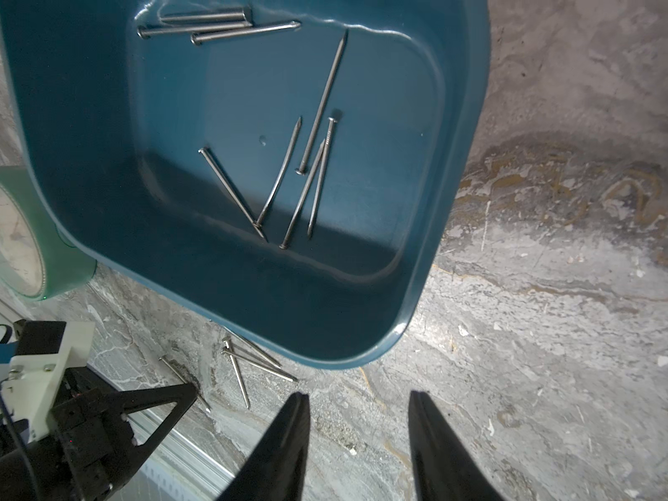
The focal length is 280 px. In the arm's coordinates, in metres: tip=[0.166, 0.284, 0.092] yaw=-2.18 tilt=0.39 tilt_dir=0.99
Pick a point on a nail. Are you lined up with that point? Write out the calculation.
Nail: pixel (340, 51)
Where the gripper would land: (397, 336)
Error right in the picture ≈ -0.052 m
Error up in the picture ≈ 0.106 m
Picture right, in the arm's axes = (cos(yaw), sin(yaw)) = (cos(-2.18), sin(-2.18)) = (-0.572, -0.820)
Picture up, in the arm's axes = (-sin(yaw), cos(yaw)) = (0.820, -0.572)
Move = error right × picture right + error up × picture up = -0.052 × (-0.572, -0.820) + 0.106 × (0.820, -0.572) = (0.117, -0.018) m
New position = tip + move = (0.166, 0.284) + (0.117, -0.018) = (0.283, 0.266) m
Length of the move = √(0.117² + (-0.018)²) = 0.118 m
Lined up (within 0.02 m)? 0.118 ≥ 0.02, so no
